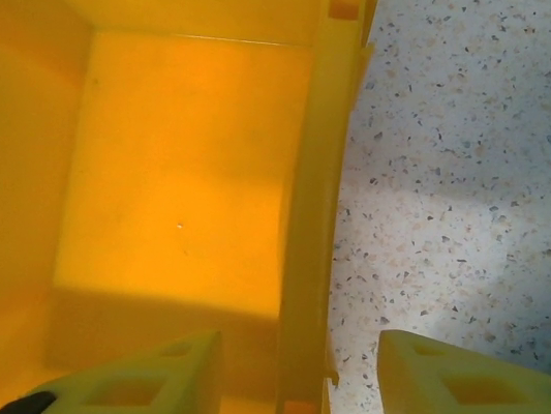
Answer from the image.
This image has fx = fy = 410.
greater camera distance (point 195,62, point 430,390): point 195,62
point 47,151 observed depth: 15.4 centimeters
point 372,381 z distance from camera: 15.6 centimeters
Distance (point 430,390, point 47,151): 15.1 centimeters
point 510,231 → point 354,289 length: 6.5 centimeters
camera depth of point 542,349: 14.9 centimeters
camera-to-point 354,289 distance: 15.9 centimeters
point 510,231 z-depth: 15.4 centimeters
